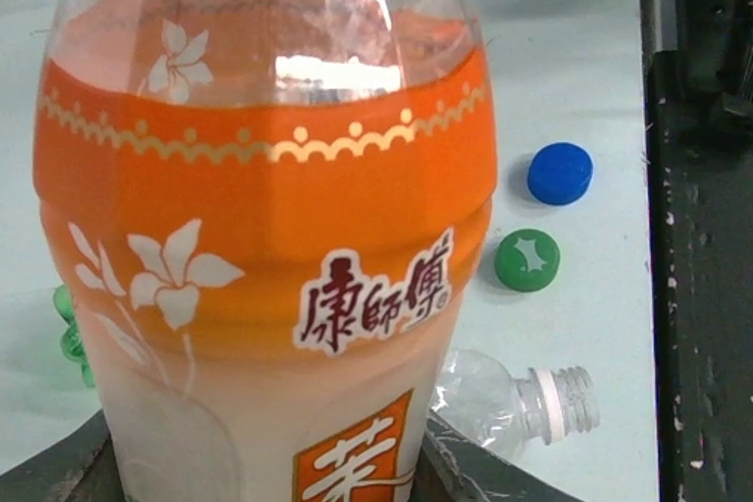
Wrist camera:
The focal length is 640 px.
**Question:** Before I do anything, I need to know how wide the green cap at pixel (526,258) is. I need it in centimeters. Format: JSON
**Answer:** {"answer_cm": 2.9}

**Question:** Not the length, the width: how wide is the blue cap at pixel (561,169) (centimeters)? Format: JSON
**Answer:** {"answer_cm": 3.0}

**Question:** Which would the camera see as farther away: the bottle at pixel (264,173) or the green cap at pixel (526,258)? Format: JSON
**Answer:** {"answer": "green cap"}

